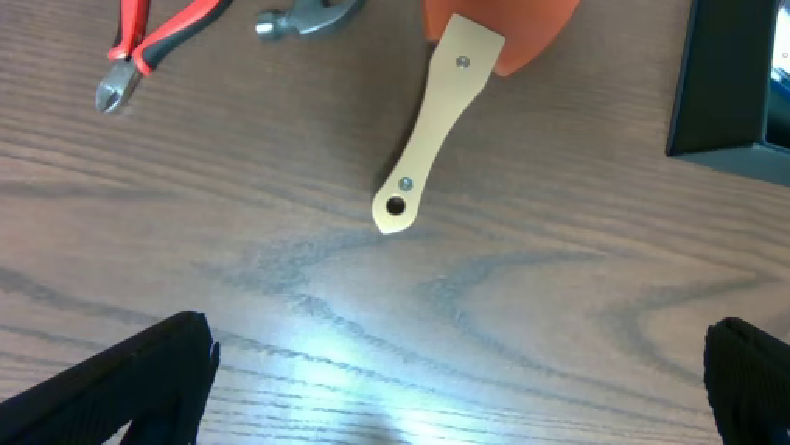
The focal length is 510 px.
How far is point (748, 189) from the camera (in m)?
0.32
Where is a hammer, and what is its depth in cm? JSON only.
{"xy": [313, 17], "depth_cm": 27.8}
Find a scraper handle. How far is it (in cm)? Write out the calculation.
Position in the image: (465, 55)
Endpoints: (381, 232), (480, 26)
Size in the image = √((480 - 381)² + (232 - 26)²) = 229 px
Actual size ≈ 12.7 cm
Depth = focal length × actual size / size in the image = 510 × 12.7 / 229 = 28.3 cm
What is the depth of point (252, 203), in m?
0.28
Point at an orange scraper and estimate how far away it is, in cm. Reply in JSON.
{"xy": [496, 7], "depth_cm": 29.6}
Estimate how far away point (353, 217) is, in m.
0.28
